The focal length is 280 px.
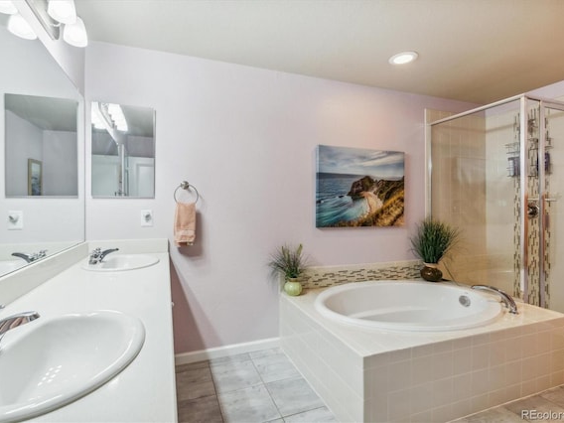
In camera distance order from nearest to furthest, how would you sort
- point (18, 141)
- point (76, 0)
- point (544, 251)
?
point (18, 141)
point (76, 0)
point (544, 251)

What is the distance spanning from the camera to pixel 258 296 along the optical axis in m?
2.30

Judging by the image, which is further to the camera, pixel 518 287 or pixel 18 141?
pixel 518 287

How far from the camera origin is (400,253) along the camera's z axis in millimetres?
2798

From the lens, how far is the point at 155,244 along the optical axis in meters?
1.97

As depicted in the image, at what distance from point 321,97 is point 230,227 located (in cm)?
139

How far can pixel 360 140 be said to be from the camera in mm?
2630

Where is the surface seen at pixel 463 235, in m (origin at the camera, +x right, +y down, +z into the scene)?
(1.82, 0.25, 2.90)

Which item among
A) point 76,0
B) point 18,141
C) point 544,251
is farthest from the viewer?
point 544,251

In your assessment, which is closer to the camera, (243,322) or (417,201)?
(243,322)

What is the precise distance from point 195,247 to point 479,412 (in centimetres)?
203

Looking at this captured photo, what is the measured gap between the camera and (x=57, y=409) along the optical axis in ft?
1.55

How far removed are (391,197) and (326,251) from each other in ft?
2.79

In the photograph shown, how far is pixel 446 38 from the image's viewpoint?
6.32ft

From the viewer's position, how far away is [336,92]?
2529 millimetres

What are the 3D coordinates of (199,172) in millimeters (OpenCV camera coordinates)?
(-643, -302, 2106)

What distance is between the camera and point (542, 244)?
2457 mm

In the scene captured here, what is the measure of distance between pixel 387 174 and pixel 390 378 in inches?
71.2

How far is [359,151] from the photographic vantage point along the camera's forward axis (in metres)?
2.59

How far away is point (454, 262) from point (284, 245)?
180 cm

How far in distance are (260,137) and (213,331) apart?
160 cm

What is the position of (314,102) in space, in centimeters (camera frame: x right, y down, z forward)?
(28, -95, 245)
